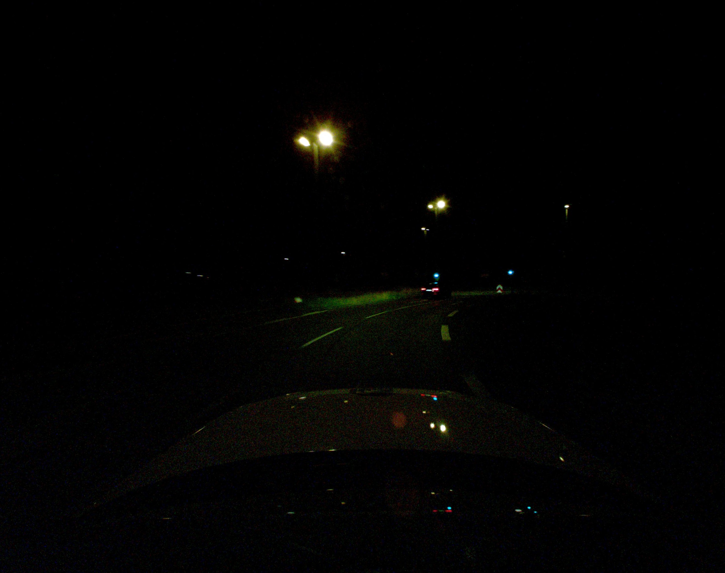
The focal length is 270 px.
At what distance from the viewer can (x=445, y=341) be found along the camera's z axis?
24.2 feet

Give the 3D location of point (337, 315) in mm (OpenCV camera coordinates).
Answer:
(-1449, 1462, 13031)

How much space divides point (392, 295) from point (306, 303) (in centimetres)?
1000

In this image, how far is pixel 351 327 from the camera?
9.53m

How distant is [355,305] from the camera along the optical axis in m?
18.5

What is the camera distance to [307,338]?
24.8 feet

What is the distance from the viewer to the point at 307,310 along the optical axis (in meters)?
16.0

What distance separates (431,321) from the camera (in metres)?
11.2

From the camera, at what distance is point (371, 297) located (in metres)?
21.3

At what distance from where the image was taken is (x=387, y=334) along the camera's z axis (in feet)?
27.4

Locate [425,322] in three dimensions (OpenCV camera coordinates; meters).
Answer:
(2.33, 1.50, 10.90)

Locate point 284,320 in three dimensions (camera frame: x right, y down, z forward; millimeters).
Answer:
(-3397, 1445, 11068)

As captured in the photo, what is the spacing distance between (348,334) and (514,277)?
175 ft

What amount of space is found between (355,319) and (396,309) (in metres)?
5.25

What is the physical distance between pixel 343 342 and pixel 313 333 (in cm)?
156

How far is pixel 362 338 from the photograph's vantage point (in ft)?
25.3
